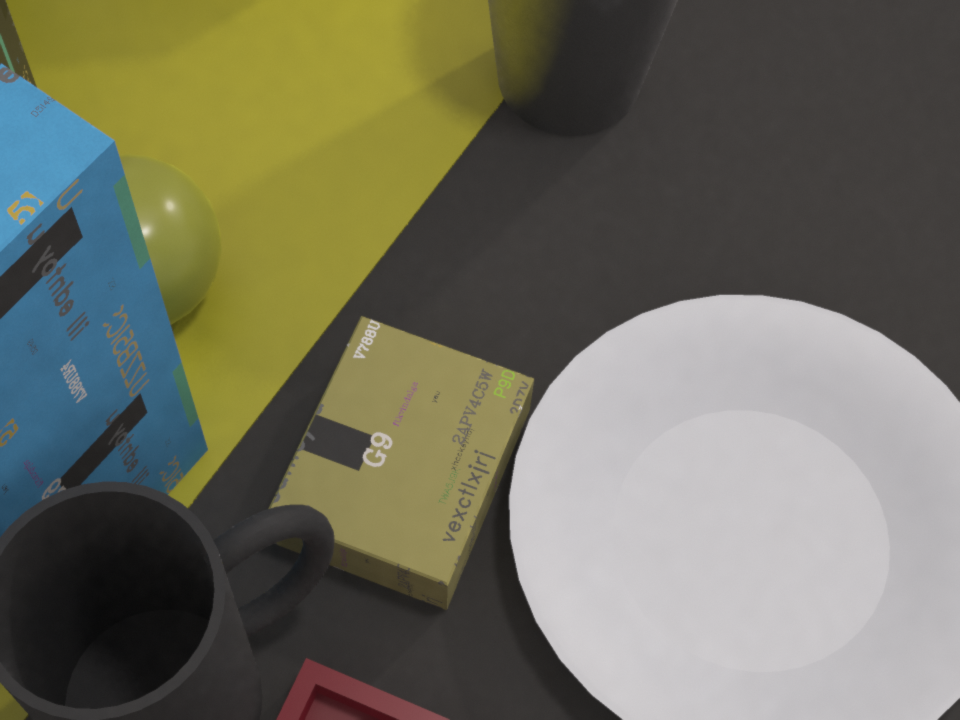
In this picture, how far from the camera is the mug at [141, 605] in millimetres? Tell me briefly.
The mug at [141, 605] sits about 539 mm away.
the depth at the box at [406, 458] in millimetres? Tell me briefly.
Roughly 548 mm from the viewpoint.
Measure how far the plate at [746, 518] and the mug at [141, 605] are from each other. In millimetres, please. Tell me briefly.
roughly 211 mm
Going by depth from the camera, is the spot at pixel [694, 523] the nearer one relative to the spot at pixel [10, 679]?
nope
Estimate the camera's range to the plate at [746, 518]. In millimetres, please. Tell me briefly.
Maybe 568 mm.
